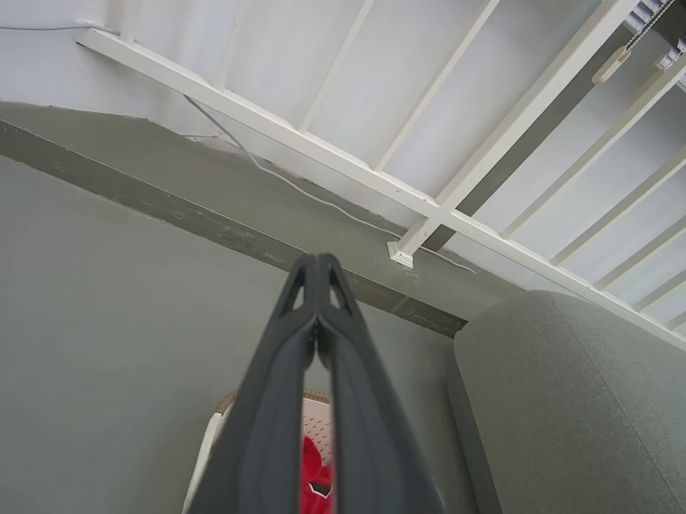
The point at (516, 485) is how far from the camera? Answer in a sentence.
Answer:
The depth of the point at (516, 485) is 52.5 cm.
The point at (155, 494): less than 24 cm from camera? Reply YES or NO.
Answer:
NO.
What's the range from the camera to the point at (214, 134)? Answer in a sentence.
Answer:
Seen from the camera, the point at (214, 134) lies at a depth of 88.0 cm.
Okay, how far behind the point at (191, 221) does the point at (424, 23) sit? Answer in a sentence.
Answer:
Measured from the camera, the point at (424, 23) sits behind the point at (191, 221) by 12.7 cm.
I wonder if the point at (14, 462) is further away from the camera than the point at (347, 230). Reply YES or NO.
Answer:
NO.
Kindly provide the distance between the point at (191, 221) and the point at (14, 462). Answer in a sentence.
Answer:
The point at (191, 221) and the point at (14, 462) are 47.1 cm apart.
